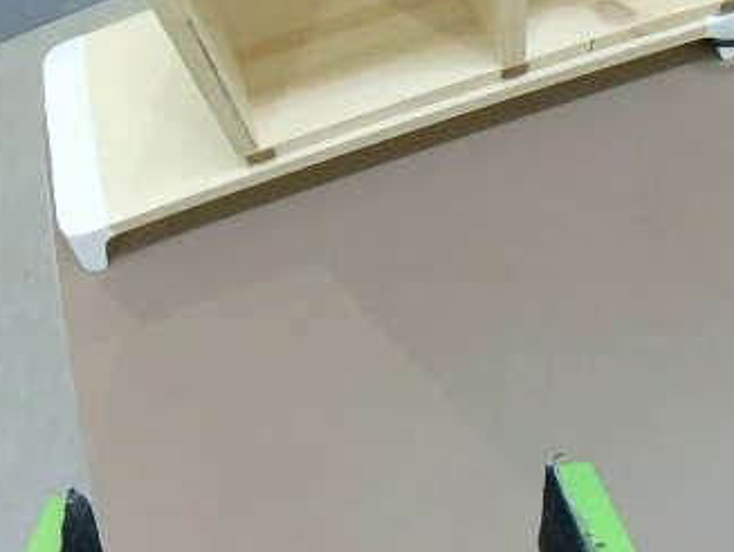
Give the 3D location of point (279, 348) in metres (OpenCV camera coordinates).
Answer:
(-0.063, 0.052, 0.581)

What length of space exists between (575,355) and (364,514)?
180 mm

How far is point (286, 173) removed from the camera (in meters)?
0.630

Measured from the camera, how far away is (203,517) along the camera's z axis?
544 millimetres

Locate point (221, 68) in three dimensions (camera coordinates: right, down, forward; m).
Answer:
(-0.088, -0.126, 0.477)

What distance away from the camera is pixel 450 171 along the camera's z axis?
61.0 centimetres

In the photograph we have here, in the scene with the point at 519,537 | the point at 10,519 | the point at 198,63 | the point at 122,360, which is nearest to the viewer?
the point at 198,63

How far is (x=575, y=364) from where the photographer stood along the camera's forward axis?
21.49 inches

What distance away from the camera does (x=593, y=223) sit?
1.901ft

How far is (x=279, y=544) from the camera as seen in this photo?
20.89 inches

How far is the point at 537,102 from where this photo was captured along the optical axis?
620mm

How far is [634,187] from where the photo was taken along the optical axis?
0.585 meters

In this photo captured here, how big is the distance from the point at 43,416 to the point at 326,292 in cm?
113.1

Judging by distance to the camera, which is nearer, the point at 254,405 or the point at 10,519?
the point at 254,405

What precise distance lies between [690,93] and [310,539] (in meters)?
0.445

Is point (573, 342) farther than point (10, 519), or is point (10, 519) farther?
point (10, 519)

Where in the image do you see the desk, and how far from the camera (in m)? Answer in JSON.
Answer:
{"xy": [544, 315], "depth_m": 0.562}

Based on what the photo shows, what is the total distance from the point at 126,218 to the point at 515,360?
0.295 meters
